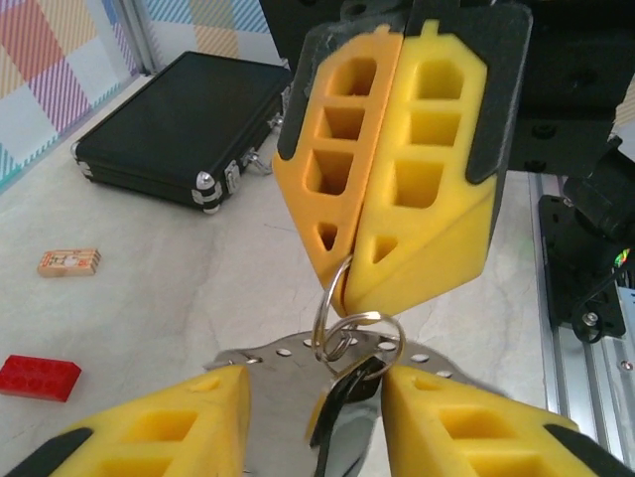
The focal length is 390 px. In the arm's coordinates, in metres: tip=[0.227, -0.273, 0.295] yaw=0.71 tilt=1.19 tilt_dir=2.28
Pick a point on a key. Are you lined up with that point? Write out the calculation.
Key: pixel (342, 394)
Going straight down, the gripper lands: below the image
Gap right in the image ≈ 0.006 m
Gap up in the image ≈ -0.004 m
Image right, in the arm's axes = (cos(yaw), sin(yaw)) = (cos(0.71), sin(0.71)) = (0.758, 0.652)
Image up, in the arm's axes = (-sin(yaw), cos(yaw)) = (-0.652, 0.758)
Move = gap right × image right + gap up × image up = 0.006 × (0.758, 0.652) + (-0.004) × (-0.652, 0.758) = (0.007, 0.001) m
Goal = tip + move = (0.227, -0.273) + (0.007, 0.001) = (0.234, -0.272) m
Length of the move = √(0.007² + 0.001²) = 0.007 m
Lined up (within 0.02 m)? 0.007 < 0.02, so yes
